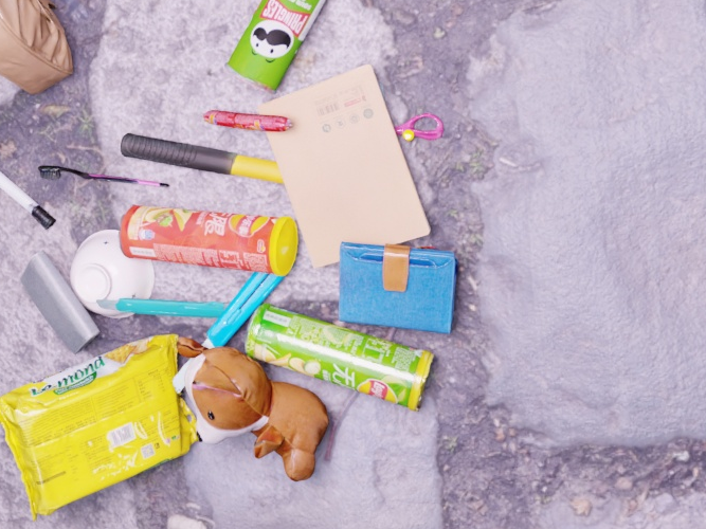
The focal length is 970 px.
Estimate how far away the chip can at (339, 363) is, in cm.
115.8
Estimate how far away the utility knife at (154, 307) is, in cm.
122.7
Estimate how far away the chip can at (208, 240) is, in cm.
118.8
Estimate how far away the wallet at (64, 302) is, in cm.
127.2
